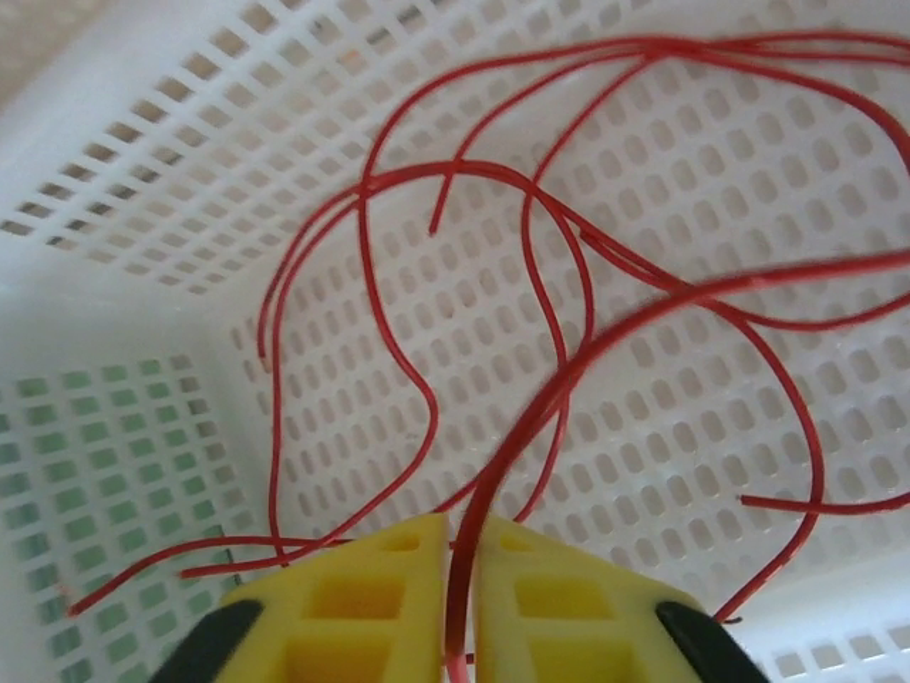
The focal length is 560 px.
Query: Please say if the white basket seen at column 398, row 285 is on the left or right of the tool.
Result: left
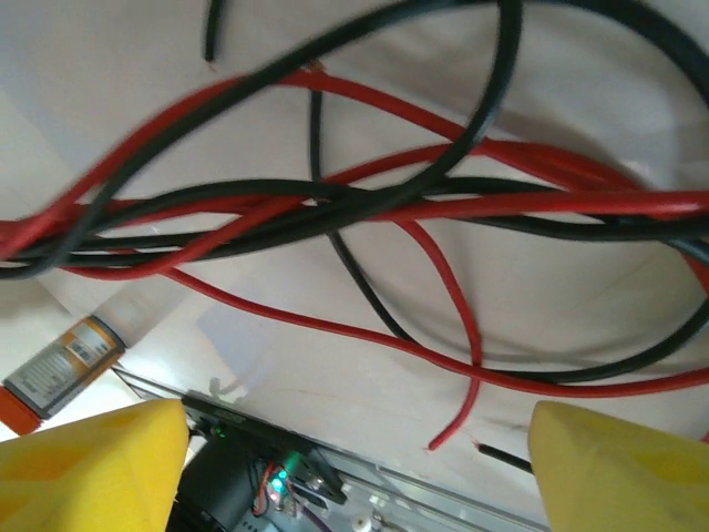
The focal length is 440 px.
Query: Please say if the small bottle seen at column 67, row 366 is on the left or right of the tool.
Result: left
